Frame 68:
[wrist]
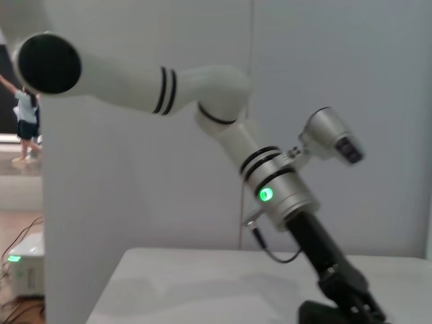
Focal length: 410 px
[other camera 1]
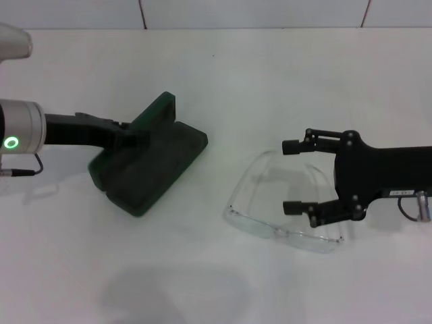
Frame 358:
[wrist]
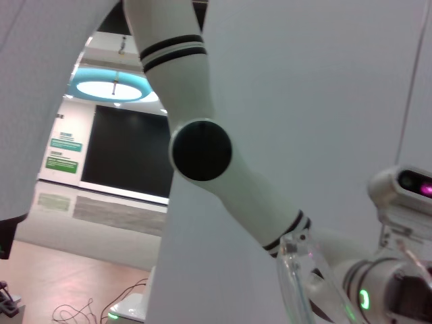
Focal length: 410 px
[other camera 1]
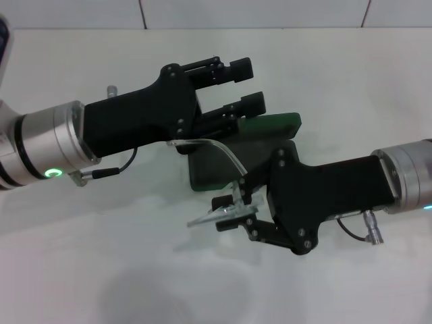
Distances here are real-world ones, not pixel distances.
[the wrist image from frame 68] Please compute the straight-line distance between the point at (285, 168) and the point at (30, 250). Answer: approx 1725 millimeters
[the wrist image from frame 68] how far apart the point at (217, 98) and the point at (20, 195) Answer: Best guess: 3159 millimeters.
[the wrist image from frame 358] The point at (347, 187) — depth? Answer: Somewhere near 694 millimeters.
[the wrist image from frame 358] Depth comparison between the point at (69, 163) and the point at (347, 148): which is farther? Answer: The point at (69, 163), I'd say.
